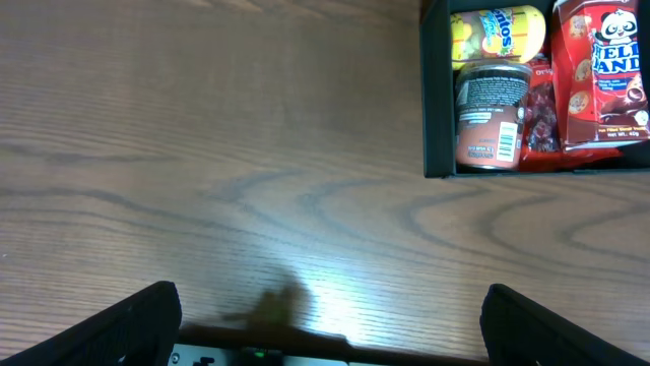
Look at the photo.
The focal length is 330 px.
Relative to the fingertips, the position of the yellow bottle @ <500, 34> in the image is higher.
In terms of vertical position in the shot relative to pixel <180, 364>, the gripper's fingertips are further up.
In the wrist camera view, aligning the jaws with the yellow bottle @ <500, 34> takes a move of 0.171 meters to the right and 0.062 meters up.
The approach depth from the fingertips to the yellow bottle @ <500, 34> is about 0.286 meters.
